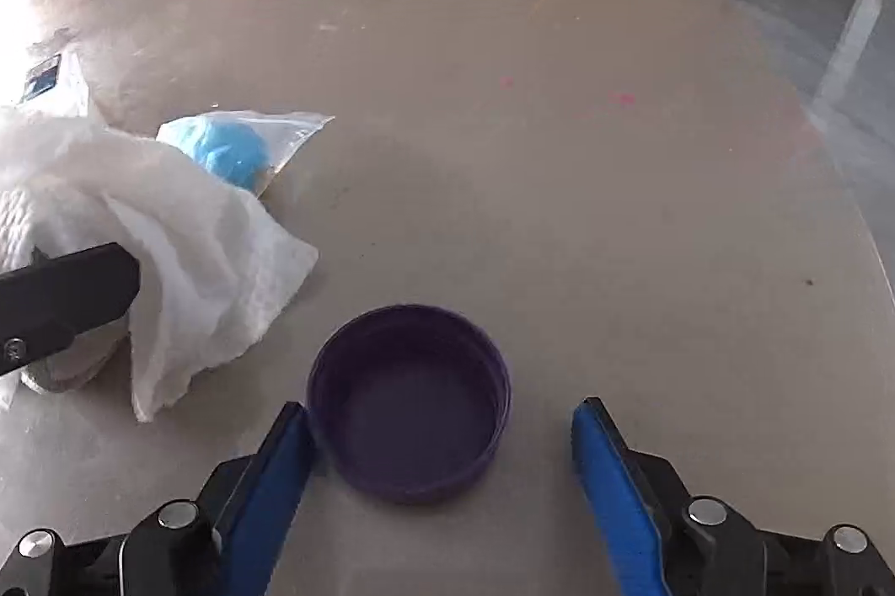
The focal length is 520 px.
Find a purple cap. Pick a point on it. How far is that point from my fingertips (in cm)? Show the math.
Where the fingertips would meet: at (447, 431), depth ≈ 12.9 cm
Purple cap: at (409, 410), depth ≈ 12.1 cm
Ahead = object depth - fingertip depth = 12.1 - 12.9 = -0.8 cm
Right of the fingertips ≈ -0.9 cm
Down from the fingertips ≈ -0.8 cm
Total distance = √(ahead² + right² + down²) = √((-0.8)² + (-0.9)² + (-0.8)²) = 1.4 cm
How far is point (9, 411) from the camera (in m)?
0.12
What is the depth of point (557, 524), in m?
0.11
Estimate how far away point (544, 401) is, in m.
0.13
